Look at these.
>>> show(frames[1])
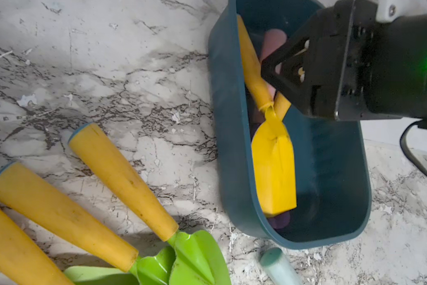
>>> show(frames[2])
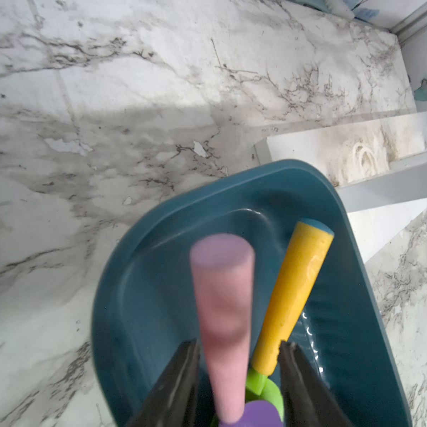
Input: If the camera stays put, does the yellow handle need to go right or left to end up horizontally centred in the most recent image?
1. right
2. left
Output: 2. left
